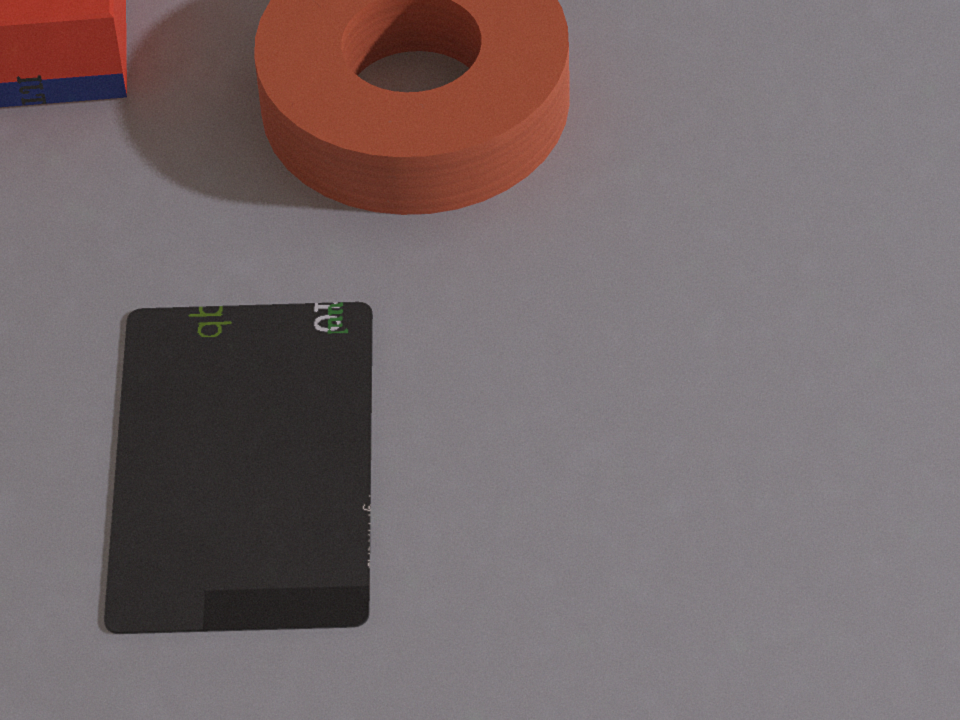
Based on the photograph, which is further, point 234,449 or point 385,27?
point 385,27

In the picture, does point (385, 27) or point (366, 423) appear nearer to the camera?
point (366, 423)

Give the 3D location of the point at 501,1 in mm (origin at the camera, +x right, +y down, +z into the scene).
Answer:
(5, -82, 720)

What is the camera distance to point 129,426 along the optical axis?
26.29 inches

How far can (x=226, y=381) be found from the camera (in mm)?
675

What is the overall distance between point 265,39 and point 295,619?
0.149 metres

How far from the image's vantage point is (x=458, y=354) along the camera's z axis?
679 millimetres

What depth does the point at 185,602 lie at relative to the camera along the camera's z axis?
2.094ft

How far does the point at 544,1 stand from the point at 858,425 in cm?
12.9

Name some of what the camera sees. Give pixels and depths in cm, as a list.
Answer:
- card [243, 470]: 65.9 cm

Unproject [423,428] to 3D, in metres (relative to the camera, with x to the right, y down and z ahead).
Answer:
(-0.012, 0.015, 0.666)

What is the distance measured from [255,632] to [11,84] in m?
0.161

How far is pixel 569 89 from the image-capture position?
28.67 inches

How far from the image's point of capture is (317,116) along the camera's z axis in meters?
0.699

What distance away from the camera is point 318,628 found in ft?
2.080

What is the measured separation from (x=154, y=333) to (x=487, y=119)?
8.8 cm

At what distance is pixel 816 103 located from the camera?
0.723 metres
